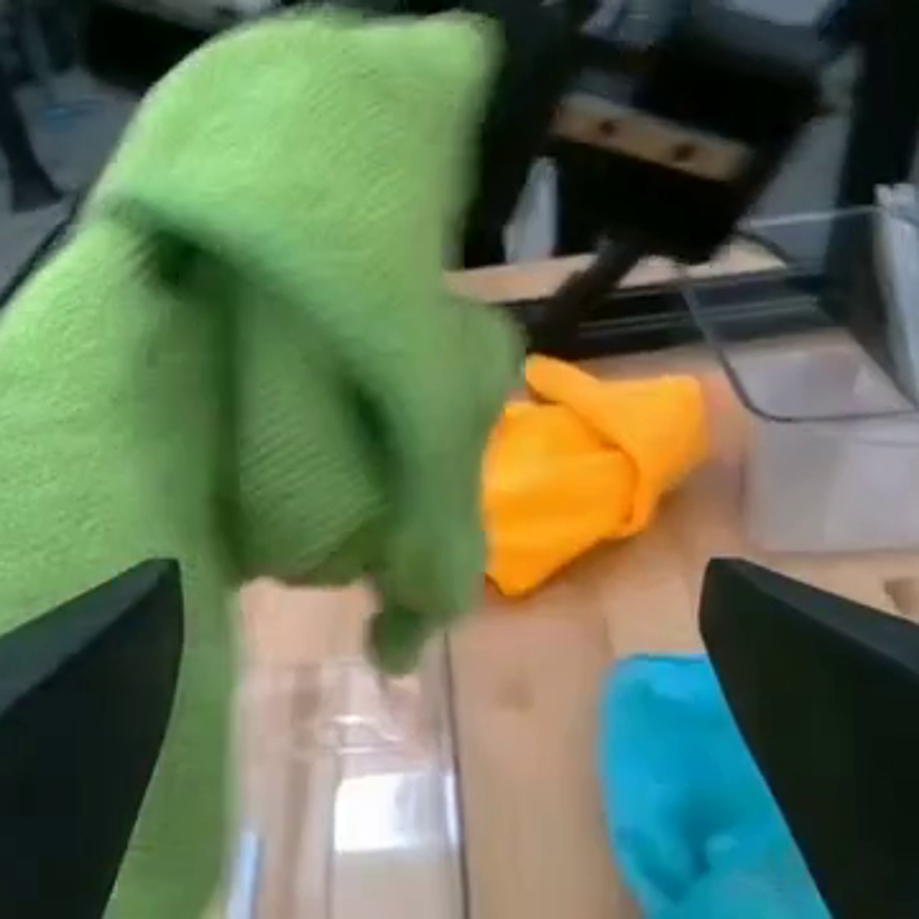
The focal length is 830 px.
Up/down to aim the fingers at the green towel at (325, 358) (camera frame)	Up
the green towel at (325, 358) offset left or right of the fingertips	Left: 17 mm
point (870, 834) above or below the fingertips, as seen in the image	Below
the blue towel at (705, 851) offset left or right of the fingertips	Right: 117 mm
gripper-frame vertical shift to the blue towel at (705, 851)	Down: 189 mm
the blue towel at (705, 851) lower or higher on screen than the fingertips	Lower
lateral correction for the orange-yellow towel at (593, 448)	Right
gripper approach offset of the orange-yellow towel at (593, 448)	366 mm
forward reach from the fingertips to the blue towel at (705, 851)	148 mm
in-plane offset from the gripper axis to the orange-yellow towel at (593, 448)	Right: 121 mm and down: 100 mm
